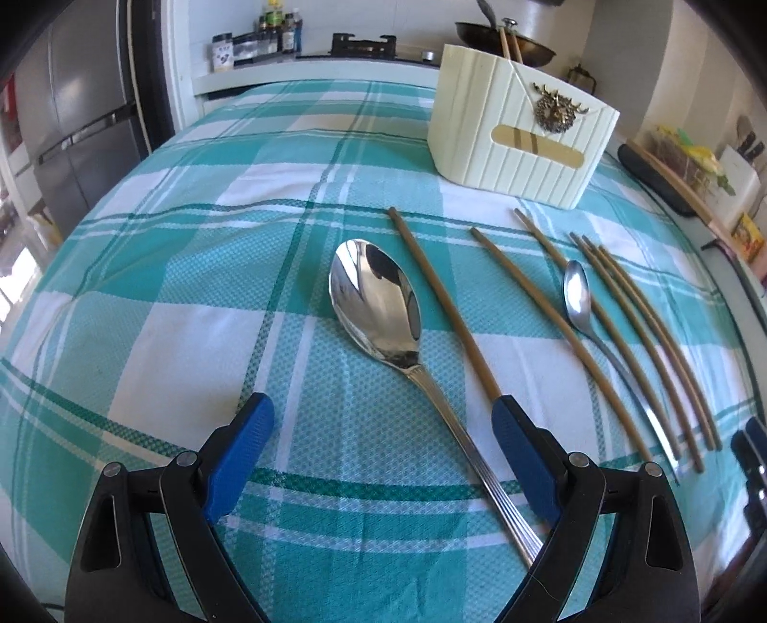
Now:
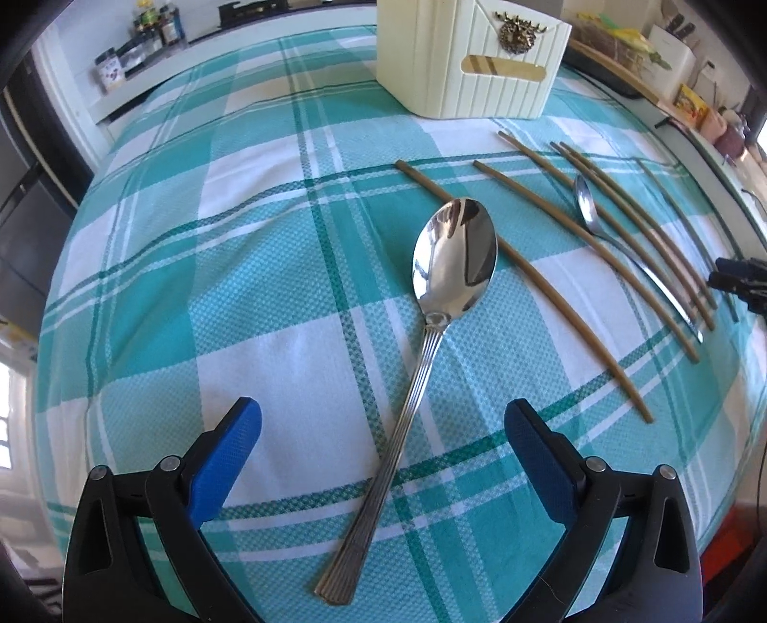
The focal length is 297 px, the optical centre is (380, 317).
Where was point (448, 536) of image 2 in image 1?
[251, 553]
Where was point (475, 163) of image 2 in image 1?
[472, 230]
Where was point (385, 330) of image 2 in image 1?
[293, 340]
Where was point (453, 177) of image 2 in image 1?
[443, 236]
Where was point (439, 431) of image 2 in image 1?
[291, 449]
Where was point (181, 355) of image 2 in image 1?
[145, 296]
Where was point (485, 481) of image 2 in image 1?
[312, 524]
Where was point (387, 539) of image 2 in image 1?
hidden
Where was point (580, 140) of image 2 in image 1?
[610, 241]
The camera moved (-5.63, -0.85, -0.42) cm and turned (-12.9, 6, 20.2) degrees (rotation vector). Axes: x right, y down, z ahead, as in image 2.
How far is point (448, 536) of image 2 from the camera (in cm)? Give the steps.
Match in image 1: (251, 553)
Lens distortion: too large to triangulate
Depth ≈ 9.8 cm
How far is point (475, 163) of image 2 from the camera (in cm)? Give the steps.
Match in image 1: (472, 230)
Lens distortion: too large to triangulate
Depth ≈ 18.6 cm
